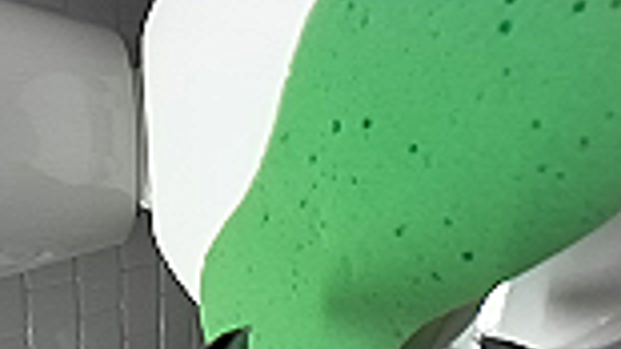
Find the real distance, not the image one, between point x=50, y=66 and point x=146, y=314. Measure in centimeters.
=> about 55.6 centimeters
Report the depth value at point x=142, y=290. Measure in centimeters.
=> about 71.8 centimeters
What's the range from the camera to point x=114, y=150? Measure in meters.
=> about 0.409 meters
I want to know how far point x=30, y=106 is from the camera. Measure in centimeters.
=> about 35.7 centimeters
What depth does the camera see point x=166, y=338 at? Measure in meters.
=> about 0.767 meters
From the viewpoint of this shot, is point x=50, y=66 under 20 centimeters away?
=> no
